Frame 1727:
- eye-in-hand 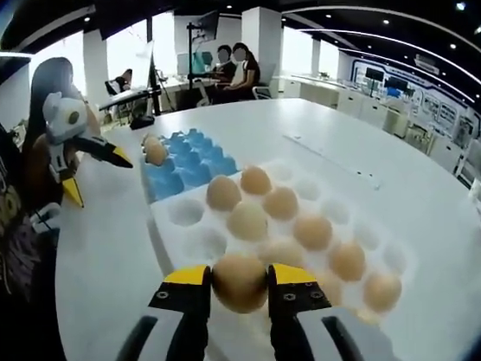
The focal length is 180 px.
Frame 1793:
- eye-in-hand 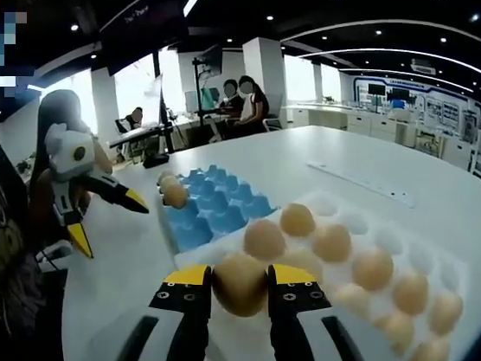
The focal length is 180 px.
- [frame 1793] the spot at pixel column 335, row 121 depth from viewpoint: 117 inches
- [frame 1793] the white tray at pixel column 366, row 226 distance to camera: 7 inches
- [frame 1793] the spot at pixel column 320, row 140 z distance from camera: 28 inches
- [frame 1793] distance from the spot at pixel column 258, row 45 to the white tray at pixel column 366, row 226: 180 inches
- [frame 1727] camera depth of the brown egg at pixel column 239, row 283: 4 inches
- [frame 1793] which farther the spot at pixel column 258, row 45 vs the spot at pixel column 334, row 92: the spot at pixel column 334, row 92
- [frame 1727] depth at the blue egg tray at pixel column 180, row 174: 10 inches
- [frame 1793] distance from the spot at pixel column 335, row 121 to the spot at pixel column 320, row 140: 112 inches
